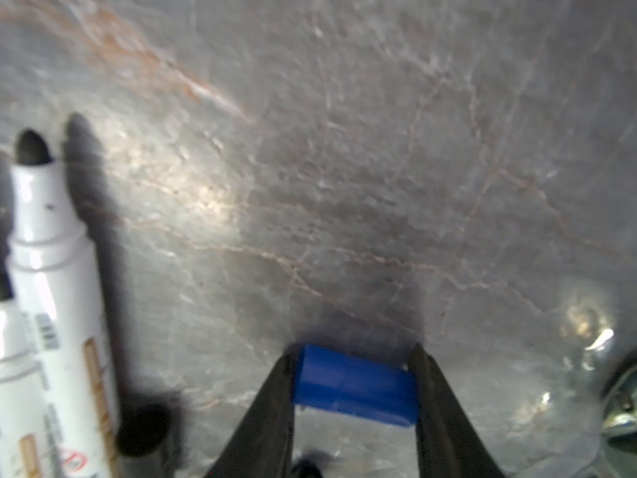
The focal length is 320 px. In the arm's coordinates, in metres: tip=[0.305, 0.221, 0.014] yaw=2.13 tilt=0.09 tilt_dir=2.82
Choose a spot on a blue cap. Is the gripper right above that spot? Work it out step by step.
Blue cap: at (348, 385)
Where the gripper would land: (348, 375)
Gap right in the image ≈ 0.000 m
Gap up in the image ≈ 0.011 m (measured parallel to the ground, though from here the point appears below the landing spot)
Image right, in the arm's axes = (cos(yaw), sin(yaw)) = (cos(2.13), sin(2.13)) = (-0.531, 0.848)
Image up, in the arm's axes = (-sin(yaw), cos(yaw)) = (-0.848, -0.531)
Move = gap right · image right + gap up · image up = 0.000 · (-0.531, 0.848) + 0.011 · (-0.848, -0.531) = (-0.009, -0.006) m
New position = tip + move = (0.305, 0.221) + (-0.009, -0.006) = (0.296, 0.215) m
Length of the move = √((-0.009)² + (-0.006)²) = 0.011 m
Lined up (within 0.02 m)? 0.011 < 0.02, so yes
